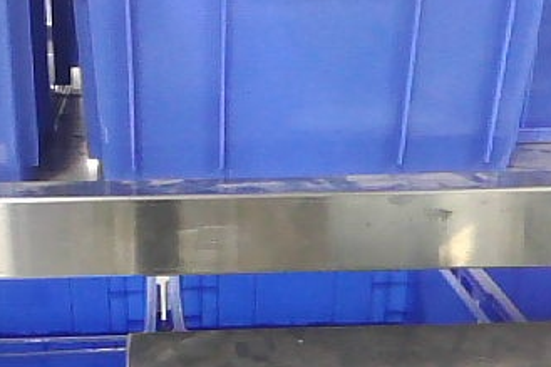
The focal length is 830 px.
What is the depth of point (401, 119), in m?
0.612
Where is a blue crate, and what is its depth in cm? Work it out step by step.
Position in the image: (238, 59)
Endpoints: (80, 50), (534, 46)
Span in pixels = √((534 - 80)² + (50 - 46)²) = 454 px
Real span ≈ 32.4 cm
Distance = focal length × real span / span in pixels = 830 × 32.4 / 454 = 59.2 cm
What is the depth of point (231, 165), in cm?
62.3
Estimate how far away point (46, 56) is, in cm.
66.7
